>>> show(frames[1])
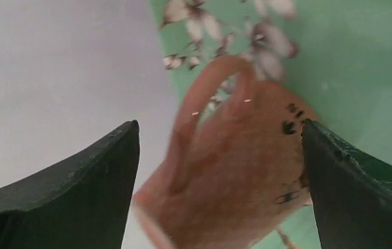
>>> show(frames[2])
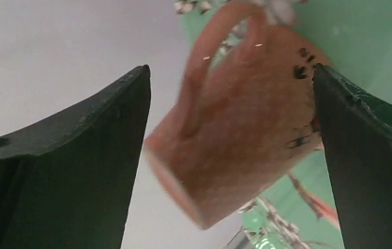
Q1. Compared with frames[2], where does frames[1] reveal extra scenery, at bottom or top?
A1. top

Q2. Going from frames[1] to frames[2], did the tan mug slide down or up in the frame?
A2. up

